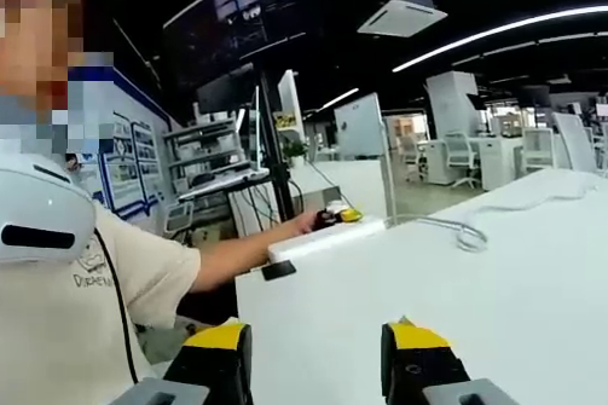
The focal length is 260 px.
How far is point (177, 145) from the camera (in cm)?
472.6
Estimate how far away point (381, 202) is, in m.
2.087
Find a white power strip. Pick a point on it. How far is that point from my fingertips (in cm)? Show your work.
Where the fingertips would meet: at (337, 315), depth ≈ 12.8 cm
White power strip: at (339, 233), depth ≈ 47.0 cm
Ahead = object depth - fingertip depth = 47.0 - 12.8 = 34.2 cm
Right of the fingertips ≈ 3.1 cm
Down from the fingertips ≈ -1.4 cm
Distance = sqrt(ahead^2 + right^2 + down^2) = sqrt(34.2^2 + 3.1^2 + (-1.4)^2) = 34.4 cm
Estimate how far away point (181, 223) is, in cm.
234.0
